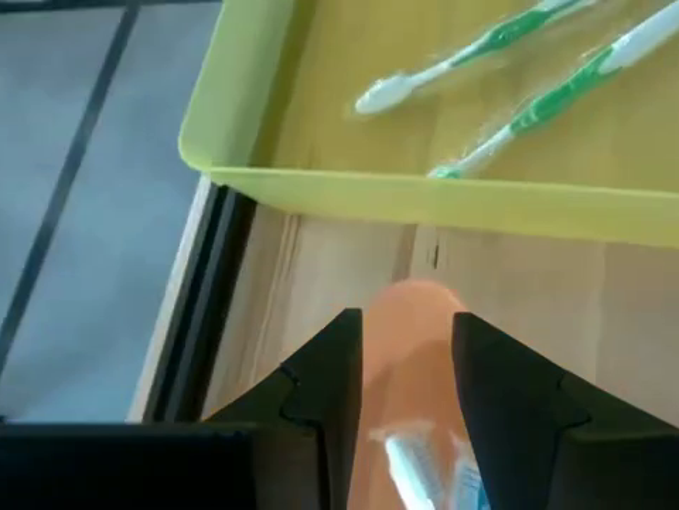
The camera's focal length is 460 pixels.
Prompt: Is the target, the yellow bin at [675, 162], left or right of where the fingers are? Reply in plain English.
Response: Relative to the gripper, the yellow bin at [675, 162] is on the right.

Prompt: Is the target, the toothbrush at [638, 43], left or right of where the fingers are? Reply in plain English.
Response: Relative to the gripper, the toothbrush at [638, 43] is on the right.

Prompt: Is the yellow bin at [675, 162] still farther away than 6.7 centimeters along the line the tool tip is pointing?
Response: yes

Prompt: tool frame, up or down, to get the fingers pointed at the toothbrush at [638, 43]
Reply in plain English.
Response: In the tool frame, pointing straight at the toothbrush at [638, 43] requires the gripper to move up.

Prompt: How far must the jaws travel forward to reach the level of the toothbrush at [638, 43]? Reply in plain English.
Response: The remaining forward travel before the fingers are even with the toothbrush at [638, 43] is 0.147 meters.

